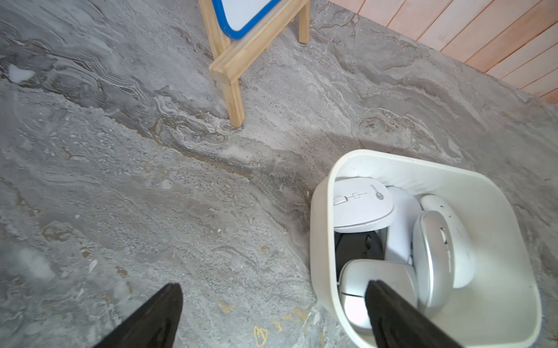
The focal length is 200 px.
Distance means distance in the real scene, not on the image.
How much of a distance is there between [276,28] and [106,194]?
22.0 cm

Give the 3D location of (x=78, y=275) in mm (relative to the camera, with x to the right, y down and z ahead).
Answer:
(-165, 77, 164)

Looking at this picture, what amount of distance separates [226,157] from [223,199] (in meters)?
0.047

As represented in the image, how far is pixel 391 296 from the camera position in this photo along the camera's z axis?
0.258 feet

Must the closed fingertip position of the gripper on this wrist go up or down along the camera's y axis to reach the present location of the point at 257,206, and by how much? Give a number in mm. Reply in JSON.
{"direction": "up", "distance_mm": 20}

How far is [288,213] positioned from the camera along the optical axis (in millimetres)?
226

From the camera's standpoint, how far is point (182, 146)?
0.709 ft

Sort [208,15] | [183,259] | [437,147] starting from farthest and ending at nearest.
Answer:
1. [437,147]
2. [183,259]
3. [208,15]

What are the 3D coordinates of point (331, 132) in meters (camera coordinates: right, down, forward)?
(0.081, -0.059, 0.273)

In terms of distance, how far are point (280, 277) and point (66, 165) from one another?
231 millimetres

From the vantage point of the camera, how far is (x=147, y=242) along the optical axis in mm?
183

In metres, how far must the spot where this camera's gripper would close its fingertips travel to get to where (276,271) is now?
0.117

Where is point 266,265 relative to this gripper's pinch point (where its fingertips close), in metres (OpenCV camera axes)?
(-0.008, 0.035, 0.109)

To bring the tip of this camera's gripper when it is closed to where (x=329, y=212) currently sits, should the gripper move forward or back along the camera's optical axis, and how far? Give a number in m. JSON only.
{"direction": "forward", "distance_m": 0.073}

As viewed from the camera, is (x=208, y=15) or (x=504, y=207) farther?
(x=504, y=207)

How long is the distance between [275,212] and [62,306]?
7.62 inches

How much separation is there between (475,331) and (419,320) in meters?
0.236

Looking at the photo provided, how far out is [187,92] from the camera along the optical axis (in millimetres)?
235

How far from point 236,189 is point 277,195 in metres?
0.047

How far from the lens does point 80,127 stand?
7.71 inches

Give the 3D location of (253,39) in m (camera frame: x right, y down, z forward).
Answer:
(-0.018, -0.113, 0.171)

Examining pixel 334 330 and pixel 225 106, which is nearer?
pixel 334 330

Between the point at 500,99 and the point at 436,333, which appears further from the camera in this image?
the point at 500,99

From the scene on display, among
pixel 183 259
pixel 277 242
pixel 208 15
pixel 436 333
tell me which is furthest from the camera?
pixel 277 242

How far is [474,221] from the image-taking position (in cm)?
25.2

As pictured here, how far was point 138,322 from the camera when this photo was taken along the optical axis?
2.68 inches

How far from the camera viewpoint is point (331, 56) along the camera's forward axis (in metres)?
0.315
